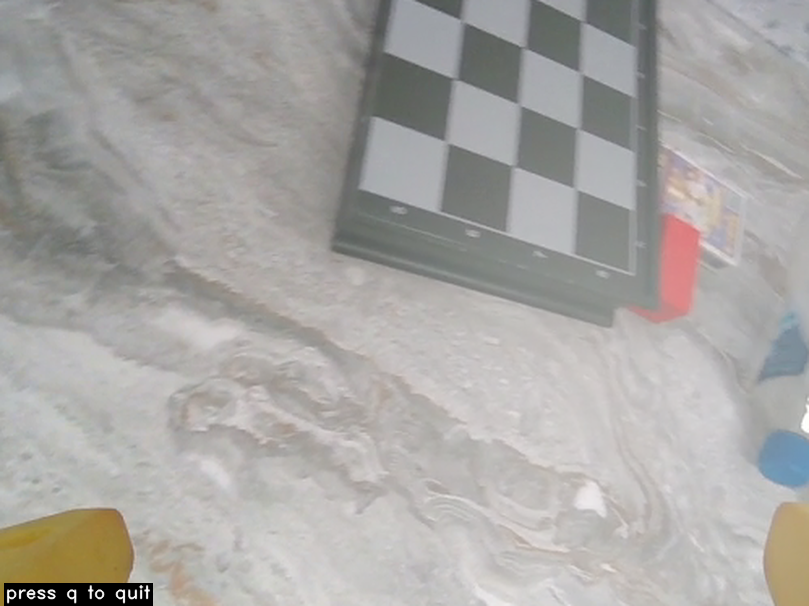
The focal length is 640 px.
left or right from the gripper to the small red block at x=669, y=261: Right.
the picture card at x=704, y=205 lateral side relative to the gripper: Right.
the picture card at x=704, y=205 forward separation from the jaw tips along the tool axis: 0.349 metres.
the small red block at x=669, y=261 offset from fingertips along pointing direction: 0.291 metres.
